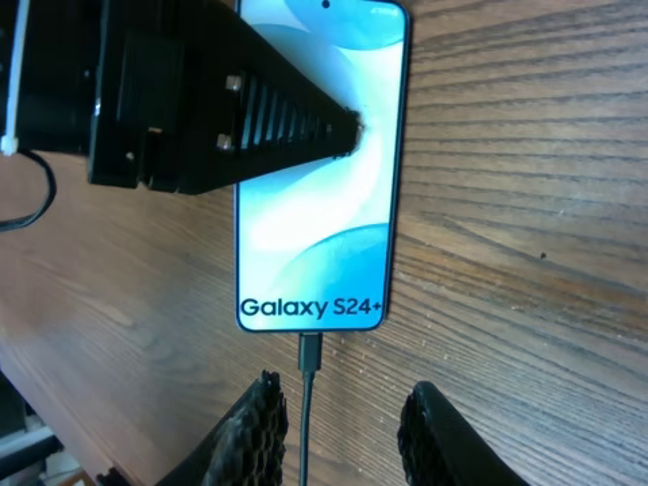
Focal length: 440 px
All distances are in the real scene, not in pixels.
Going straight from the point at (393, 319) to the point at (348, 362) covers 45 mm.
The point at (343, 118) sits 194 mm from the camera.
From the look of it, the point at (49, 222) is 532 mm from the camera.
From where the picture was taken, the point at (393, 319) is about 230 mm away.
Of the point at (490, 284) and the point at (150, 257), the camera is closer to the point at (490, 284).
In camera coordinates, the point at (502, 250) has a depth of 187 mm.
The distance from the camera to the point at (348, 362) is 255 mm.
